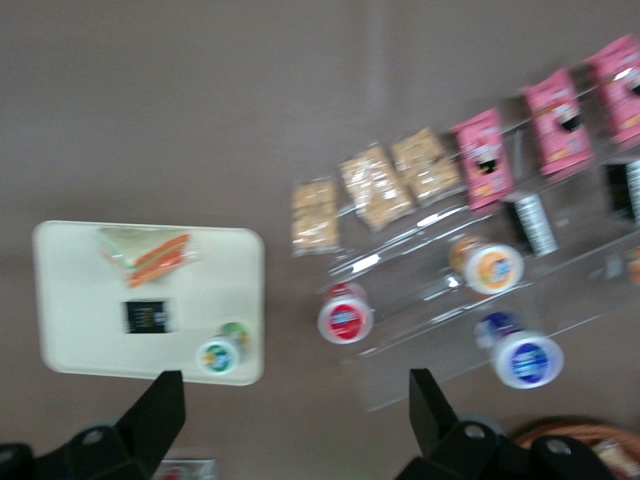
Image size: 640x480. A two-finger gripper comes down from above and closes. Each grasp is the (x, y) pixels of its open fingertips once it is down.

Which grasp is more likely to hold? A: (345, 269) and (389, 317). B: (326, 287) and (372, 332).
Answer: B

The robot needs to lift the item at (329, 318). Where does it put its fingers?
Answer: [[313, 311], [378, 314]]

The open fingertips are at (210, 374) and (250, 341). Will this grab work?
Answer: Yes

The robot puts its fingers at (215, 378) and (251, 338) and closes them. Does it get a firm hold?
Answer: Yes

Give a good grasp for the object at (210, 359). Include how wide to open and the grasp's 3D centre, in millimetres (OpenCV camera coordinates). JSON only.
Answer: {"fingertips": [[202, 336], [243, 366]], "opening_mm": 78, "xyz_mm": [-157, 171, 593]}

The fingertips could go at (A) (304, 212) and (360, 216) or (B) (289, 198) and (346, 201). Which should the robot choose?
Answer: B

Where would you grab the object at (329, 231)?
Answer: [[288, 215], [344, 214]]

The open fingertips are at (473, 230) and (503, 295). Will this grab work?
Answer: Yes

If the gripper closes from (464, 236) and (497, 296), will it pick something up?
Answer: Yes

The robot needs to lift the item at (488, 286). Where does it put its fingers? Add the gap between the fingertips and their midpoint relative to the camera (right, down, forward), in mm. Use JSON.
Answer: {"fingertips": [[465, 292], [504, 237]], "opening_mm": 79, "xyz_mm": [191, 29, 457]}

